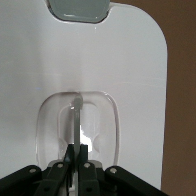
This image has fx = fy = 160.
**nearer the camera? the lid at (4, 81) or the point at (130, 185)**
The point at (130, 185) is nearer the lens.

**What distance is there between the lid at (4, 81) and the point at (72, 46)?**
About 7.9cm.

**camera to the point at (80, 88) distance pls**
Roughly 17.8cm.

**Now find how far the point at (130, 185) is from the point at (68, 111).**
My estimate is 10.3cm.

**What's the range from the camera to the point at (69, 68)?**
It's 17.3cm away.

